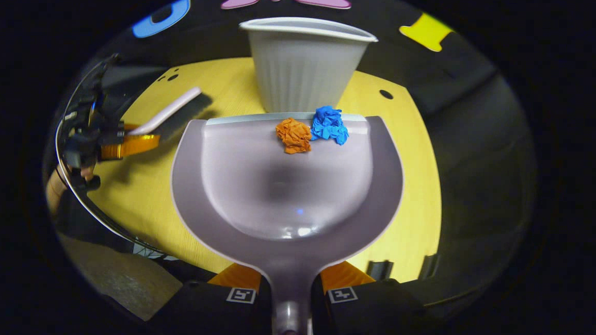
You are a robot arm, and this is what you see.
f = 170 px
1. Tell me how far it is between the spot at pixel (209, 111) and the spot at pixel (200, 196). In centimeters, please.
30.0 cm.
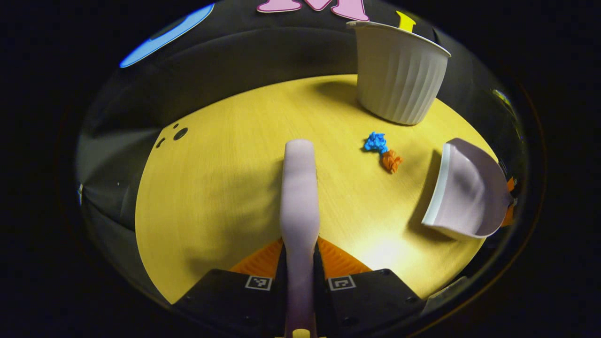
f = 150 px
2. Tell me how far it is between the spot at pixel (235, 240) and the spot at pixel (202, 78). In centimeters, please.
43.8 cm.
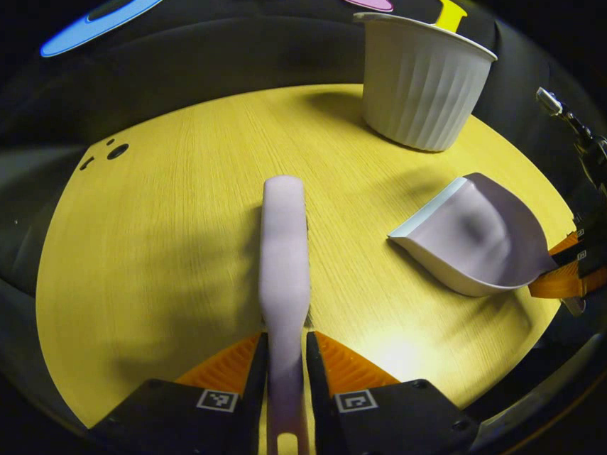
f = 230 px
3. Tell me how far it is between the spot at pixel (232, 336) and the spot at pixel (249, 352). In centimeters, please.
7.1 cm.
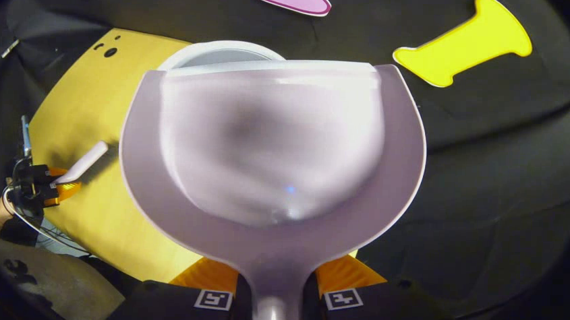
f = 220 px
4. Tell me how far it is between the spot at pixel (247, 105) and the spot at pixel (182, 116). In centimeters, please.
5.5 cm.
